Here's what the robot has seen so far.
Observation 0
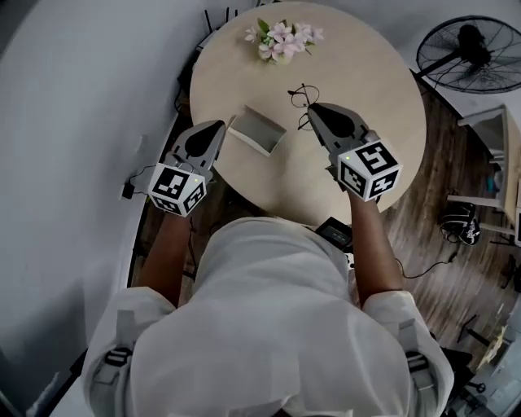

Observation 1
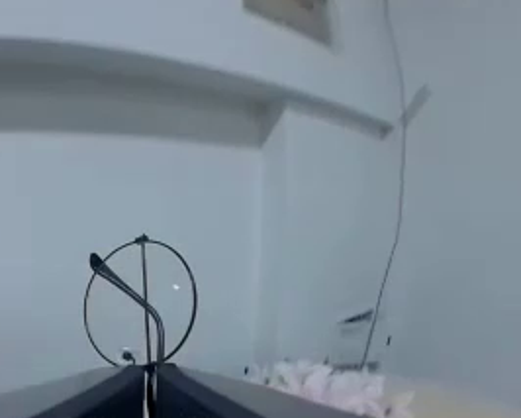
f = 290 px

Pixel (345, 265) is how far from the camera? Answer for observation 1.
It's roughly 121.7 cm from the lens.
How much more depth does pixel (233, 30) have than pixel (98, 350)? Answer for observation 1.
Approximately 10.3 cm.
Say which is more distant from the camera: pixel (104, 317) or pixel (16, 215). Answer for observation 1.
The farther one is pixel (104, 317).
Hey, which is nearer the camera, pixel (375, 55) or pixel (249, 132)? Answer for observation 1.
Going with pixel (249, 132).
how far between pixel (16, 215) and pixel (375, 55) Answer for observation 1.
Looks like 146.1 cm.
